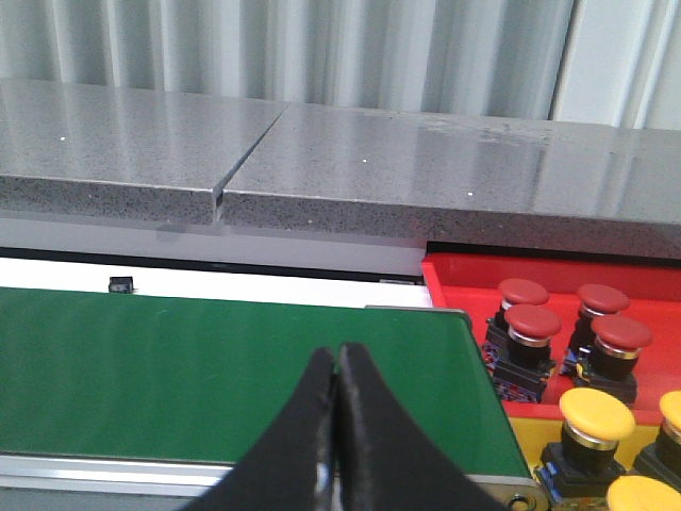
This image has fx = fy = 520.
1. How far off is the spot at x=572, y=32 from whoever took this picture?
1041 mm
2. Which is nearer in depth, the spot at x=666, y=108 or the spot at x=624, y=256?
the spot at x=624, y=256
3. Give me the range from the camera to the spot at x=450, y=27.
1072 mm
